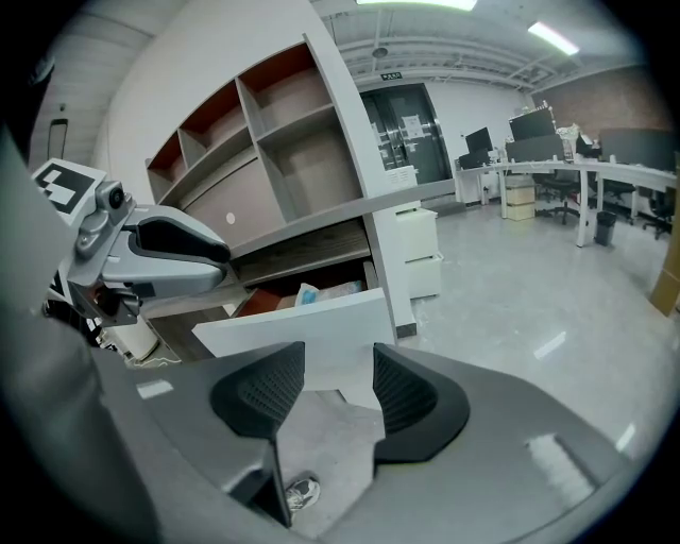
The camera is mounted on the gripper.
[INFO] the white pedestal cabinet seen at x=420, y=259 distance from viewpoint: 91 cm
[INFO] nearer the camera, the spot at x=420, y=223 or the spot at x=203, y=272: the spot at x=203, y=272
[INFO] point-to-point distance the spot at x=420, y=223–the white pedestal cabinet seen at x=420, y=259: 22 cm
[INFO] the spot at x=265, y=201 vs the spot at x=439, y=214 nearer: the spot at x=265, y=201
